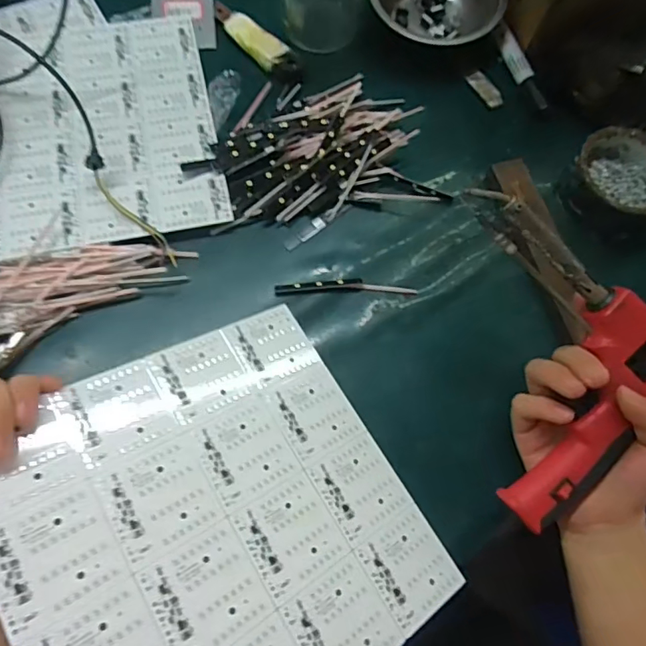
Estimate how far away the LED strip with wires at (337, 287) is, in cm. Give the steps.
Edge pixels: (274, 290), (414, 289)
Physical size across the view: about 10.9 cm
Size in pixels = sqrt((414 - 274)^2 + (290 - 289)^2) = 140 px
Focal length: about 510 px
Distance from the camera = focal length * physical size / size in pixels = 510 * 10.9 / 140 = 39.7 cm
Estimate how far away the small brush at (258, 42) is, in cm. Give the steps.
Edge pixels: (220, 10), (295, 80)
Physical size across the view: about 9.5 cm
Size in pixels = sqrt((295 - 220)^2 + (80 - 10)^2) = 103 px
Distance from the camera = focal length * physical size / size in pixels = 510 * 9.5 / 103 = 47.0 cm
